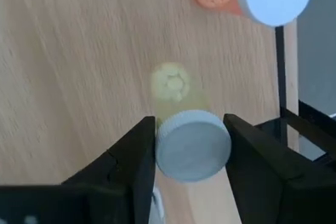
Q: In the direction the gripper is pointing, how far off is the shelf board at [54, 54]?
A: About 4 cm
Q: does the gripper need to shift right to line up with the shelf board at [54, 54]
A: No
